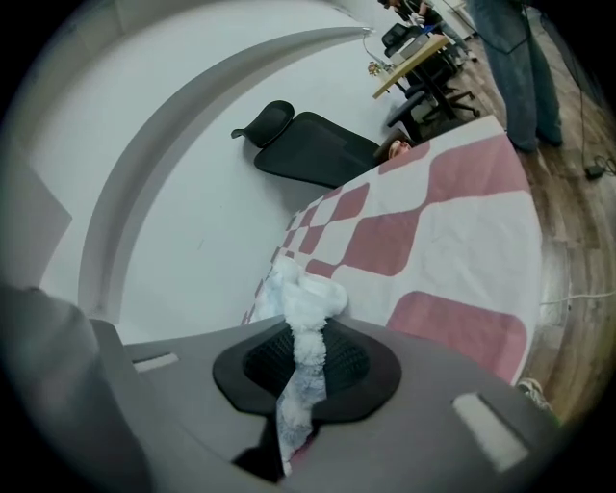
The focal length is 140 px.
1. Range to the surface at x=255, y=272?
Approximately 0.585 metres
2. Which has the lower depth value, the surface at x=430, y=218 or the surface at x=395, y=162?
The surface at x=430, y=218
3. What's the range from the camera to the surface at x=264, y=193?
Approximately 0.597 metres
4. The surface at x=292, y=175 further away than the surface at x=363, y=171? Yes or no?
No
